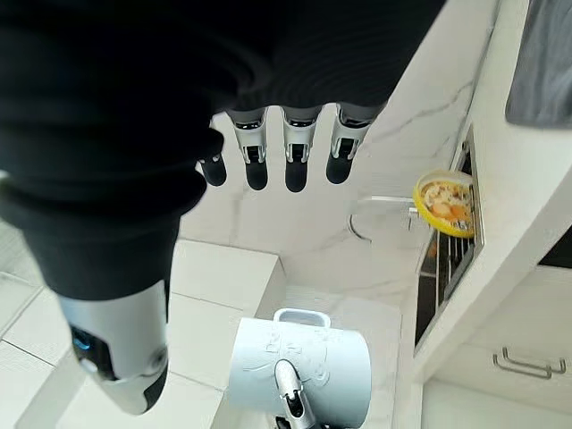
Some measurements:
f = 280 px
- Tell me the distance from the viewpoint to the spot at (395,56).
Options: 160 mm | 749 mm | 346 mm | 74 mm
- 74 mm
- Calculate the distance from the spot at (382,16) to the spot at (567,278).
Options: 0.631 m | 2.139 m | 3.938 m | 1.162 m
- 0.631 m
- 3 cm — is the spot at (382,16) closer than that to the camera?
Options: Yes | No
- No
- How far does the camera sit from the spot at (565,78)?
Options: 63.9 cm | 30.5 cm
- 30.5 cm
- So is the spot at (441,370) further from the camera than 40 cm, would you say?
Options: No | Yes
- Yes
